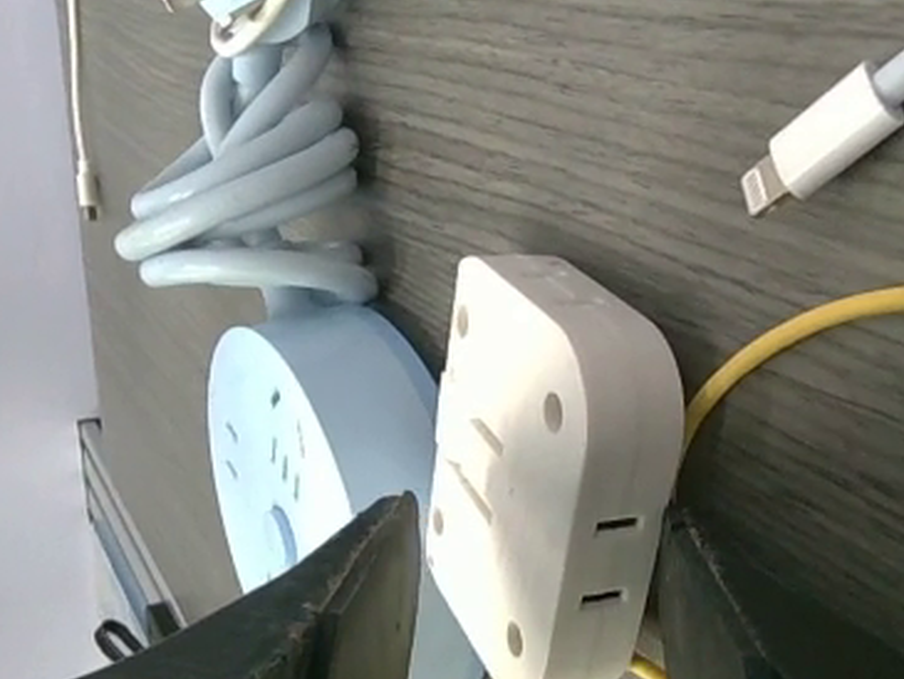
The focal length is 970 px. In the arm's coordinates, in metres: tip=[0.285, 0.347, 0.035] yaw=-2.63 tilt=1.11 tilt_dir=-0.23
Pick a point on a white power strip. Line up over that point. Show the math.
White power strip: pixel (560, 402)
Spot straight below the gripper: (532, 525)
Offset right in the image ~ 0.007 m
Offset up in the image ~ 0.021 m
Image right, in the arm's axes = (cos(yaw), sin(yaw)) = (cos(-2.63), sin(-2.63)) = (-0.872, -0.490)
Image up, in the arm's axes = (-sin(yaw), cos(yaw)) = (0.490, -0.872)
Move = offset right * image right + offset up * image up = 0.007 * (-0.872, -0.490) + 0.021 * (0.490, -0.872) = (0.004, -0.022) m
New position = tip + move = (0.285, 0.347) + (0.004, -0.022) = (0.289, 0.325) m
Length of the move = sqrt(0.004**2 + (-0.022)**2) = 0.022 m
Lined up before moving (within 0.02 m)? 0.022 >= 0.02, so no
